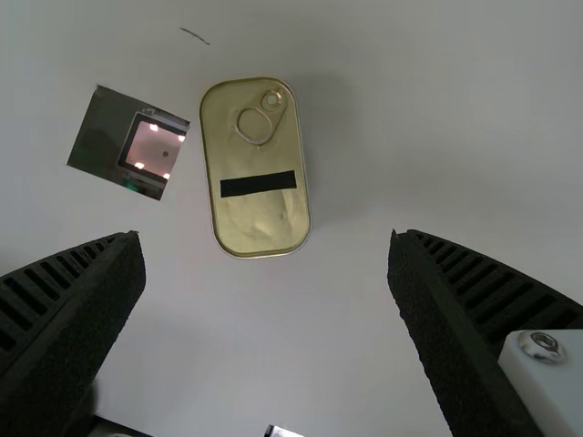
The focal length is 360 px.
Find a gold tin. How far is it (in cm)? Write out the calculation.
Pixel: (251, 140)
Edges: (244, 79), (266, 256)
Apparent size = √((266 - 244)² + (256 - 79)²) = 178 px
Physical size ≈ 9.9 cm
Depth = focal length · physical size / apparent size = 360 · 9.9 / 178 = 20.0 cm
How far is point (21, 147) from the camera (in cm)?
24.5
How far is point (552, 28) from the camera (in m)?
0.245
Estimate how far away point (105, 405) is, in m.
0.253
